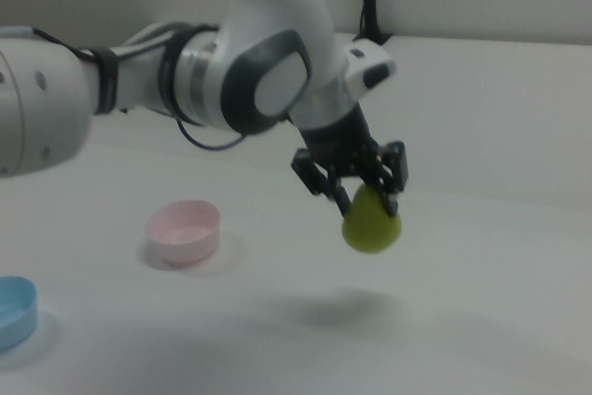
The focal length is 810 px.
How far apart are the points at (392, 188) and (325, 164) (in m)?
0.084
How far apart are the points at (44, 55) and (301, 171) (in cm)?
42.7
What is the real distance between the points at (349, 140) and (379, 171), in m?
0.080
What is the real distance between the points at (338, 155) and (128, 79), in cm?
25.2
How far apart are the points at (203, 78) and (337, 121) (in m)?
0.183
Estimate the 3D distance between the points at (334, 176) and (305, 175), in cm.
4.1
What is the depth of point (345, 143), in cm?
90.4
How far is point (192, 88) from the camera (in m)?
0.792
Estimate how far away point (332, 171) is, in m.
0.961
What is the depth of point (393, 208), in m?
0.993
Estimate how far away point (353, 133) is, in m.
0.903
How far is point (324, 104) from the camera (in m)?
0.860
